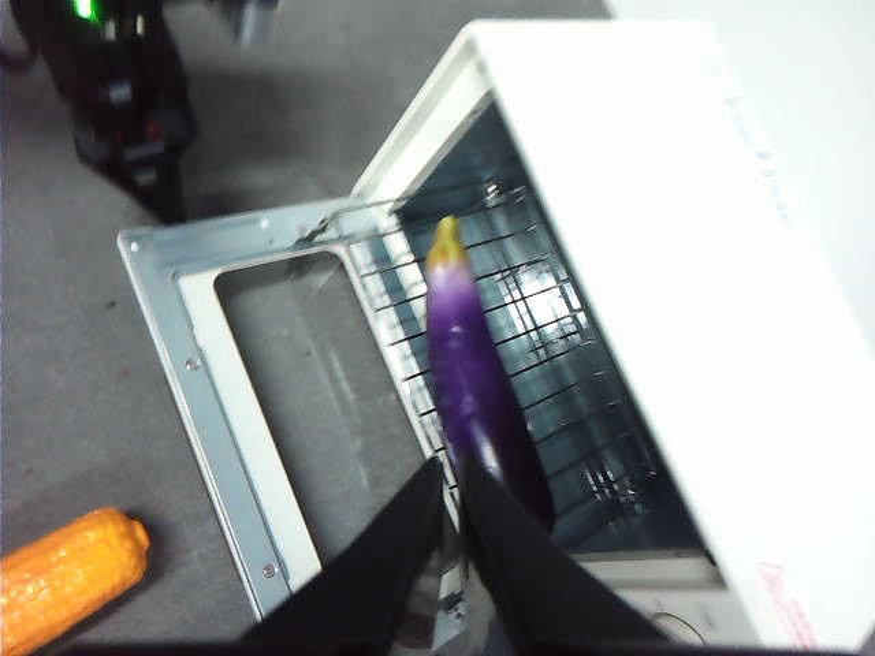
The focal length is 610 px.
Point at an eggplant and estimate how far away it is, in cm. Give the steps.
Pixel: (475, 399)
Edge pixels: (435, 394), (503, 371)
Apparent size = sqrt((503 - 435)**2 + (394 - 371)**2) = 72 px
True size ~ 4.1 cm
Depth = focal length * true size / apparent size = 610 * 4.1 / 72 = 34.7 cm
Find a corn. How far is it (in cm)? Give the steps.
Pixel: (77, 567)
Edge pixels: (42, 537), (87, 615)
Apparent size = sqrt((87 - 42)**2 + (615 - 537)**2) = 90 px
True size ~ 4.3 cm
Depth = focal length * true size / apparent size = 610 * 4.3 / 90 = 29.1 cm
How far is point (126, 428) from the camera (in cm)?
35.7
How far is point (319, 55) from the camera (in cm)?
51.1
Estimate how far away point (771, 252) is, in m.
0.369
